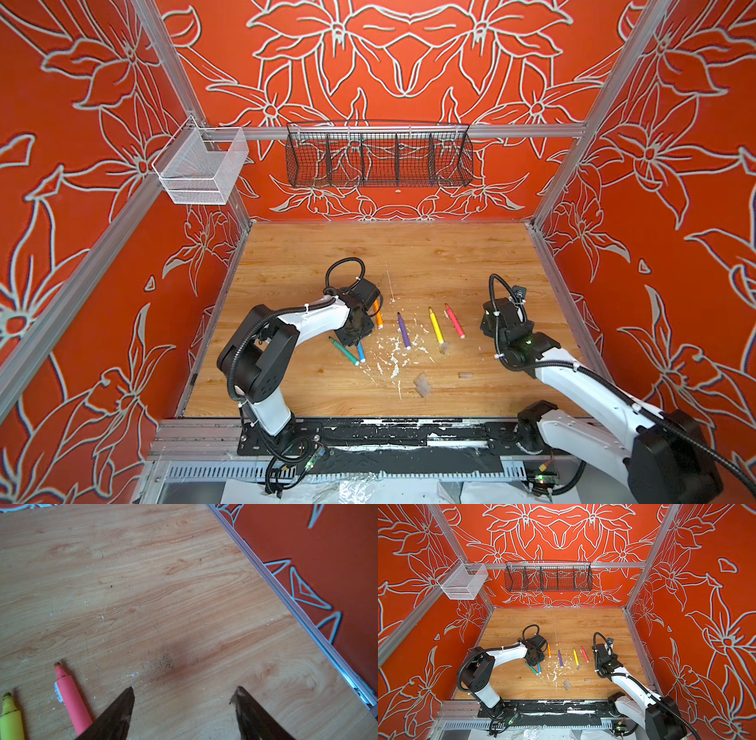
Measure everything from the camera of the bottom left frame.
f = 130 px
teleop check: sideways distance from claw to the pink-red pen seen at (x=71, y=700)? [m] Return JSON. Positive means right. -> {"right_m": -0.131}
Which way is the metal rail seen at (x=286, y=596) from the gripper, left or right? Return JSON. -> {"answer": "right"}
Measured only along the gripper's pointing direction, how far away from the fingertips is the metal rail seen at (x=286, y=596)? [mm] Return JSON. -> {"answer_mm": 238}
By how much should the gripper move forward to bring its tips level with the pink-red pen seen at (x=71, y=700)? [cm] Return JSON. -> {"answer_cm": 3.8}
